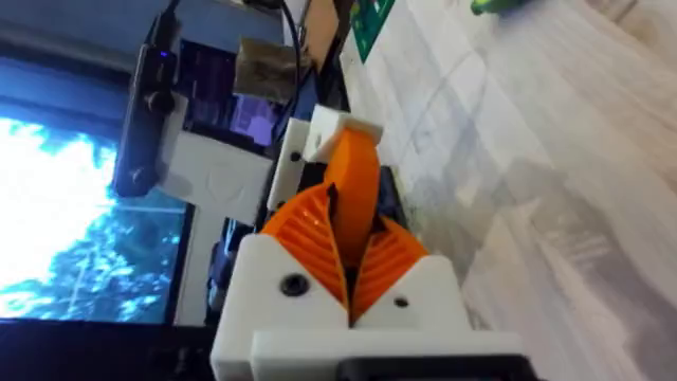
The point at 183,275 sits 9 ft from the camera.
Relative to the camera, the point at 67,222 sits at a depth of 9 ft.
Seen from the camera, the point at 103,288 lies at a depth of 10 ft.
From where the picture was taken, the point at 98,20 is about 9 ft away.
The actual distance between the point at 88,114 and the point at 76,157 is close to 1 ft.
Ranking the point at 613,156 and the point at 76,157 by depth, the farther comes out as the point at 76,157.
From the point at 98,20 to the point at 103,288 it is 6 ft.
